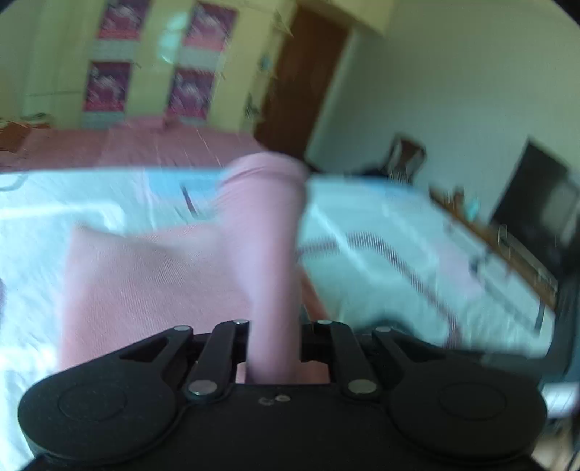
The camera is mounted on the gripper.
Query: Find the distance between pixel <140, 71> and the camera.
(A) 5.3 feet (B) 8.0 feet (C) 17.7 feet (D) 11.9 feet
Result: A
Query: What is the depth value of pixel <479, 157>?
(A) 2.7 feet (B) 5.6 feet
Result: B
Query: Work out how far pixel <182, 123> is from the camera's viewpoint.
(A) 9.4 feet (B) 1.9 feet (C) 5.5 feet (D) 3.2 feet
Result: C
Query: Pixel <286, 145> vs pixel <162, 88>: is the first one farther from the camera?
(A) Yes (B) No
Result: A
